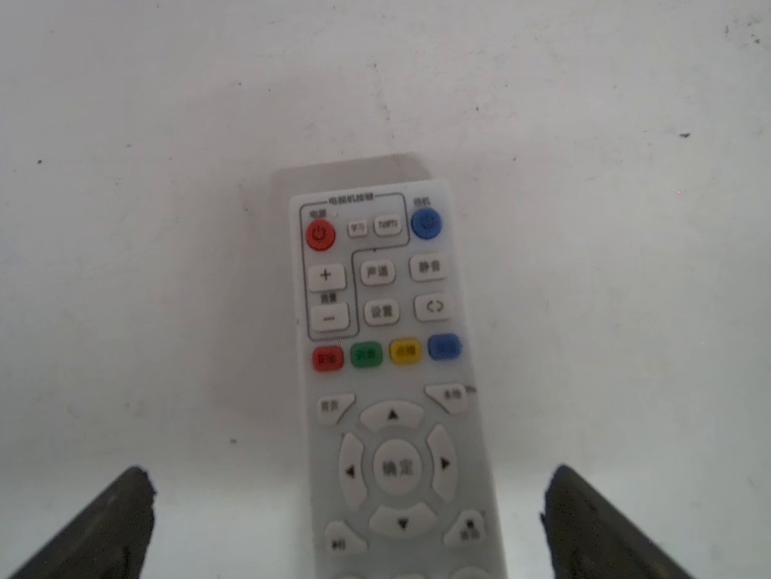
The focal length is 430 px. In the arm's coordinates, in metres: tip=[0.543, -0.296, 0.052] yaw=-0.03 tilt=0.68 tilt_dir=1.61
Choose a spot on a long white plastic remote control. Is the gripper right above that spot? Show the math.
Long white plastic remote control: pixel (387, 398)
Spot straight below the gripper: (343, 466)
Gap right in the picture ≈ 0.012 m
Gap up in the picture ≈ 0.015 m
Picture right, in the arm's axes = (cos(yaw), sin(yaw)) = (cos(-0.03), sin(-0.03)) = (1.000, -0.030)
Picture up, in the arm's axes = (-sin(yaw), cos(yaw)) = (0.030, 1.000)
Move = gap right × picture right + gap up × picture up = 0.012 × (1.000, -0.030) + 0.015 × (0.030, 1.000) = (0.012, 0.015) m
Target = tip + move = (0.543, -0.296) + (0.012, 0.015) = (0.555, -0.281) m
Distance to move = √(0.012² + 0.015²) = 0.019 m
Lined up (within 0.02 m)? 0.019 < 0.02, so yes
